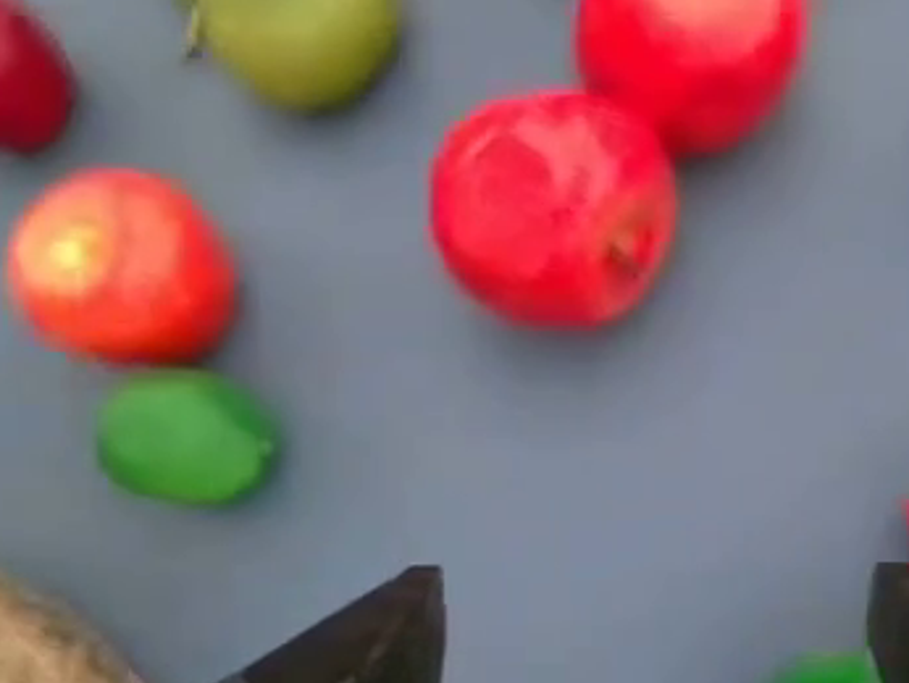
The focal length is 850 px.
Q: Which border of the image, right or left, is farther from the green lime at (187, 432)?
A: right
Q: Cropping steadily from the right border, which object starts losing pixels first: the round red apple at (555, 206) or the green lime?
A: the round red apple
